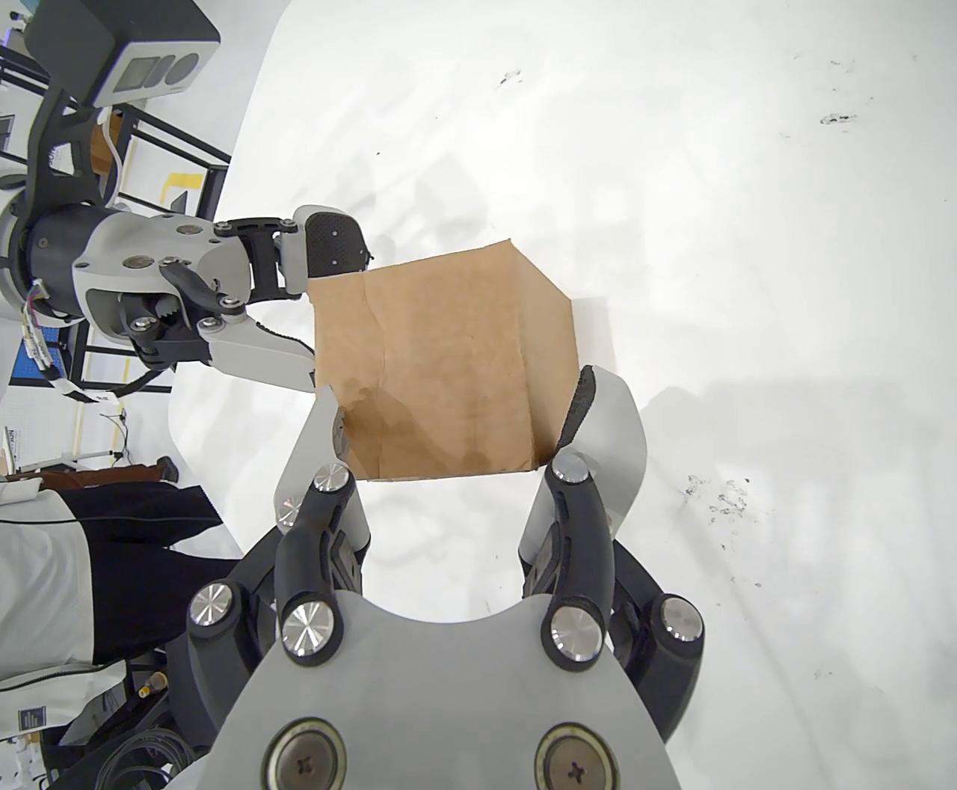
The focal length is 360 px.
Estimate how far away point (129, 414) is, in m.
2.111
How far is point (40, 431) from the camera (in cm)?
253.5
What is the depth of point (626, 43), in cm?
17.9
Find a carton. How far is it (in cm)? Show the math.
Position in the image: (441, 360)
Edges: (435, 256), (457, 476)
Span in pixels = √((457 − 435)² + (476 − 256)²) = 221 px
Real span ≈ 7.3 cm
Distance from the camera = focal length × real span / span in pixels = 360 × 7.3 / 221 = 11.9 cm
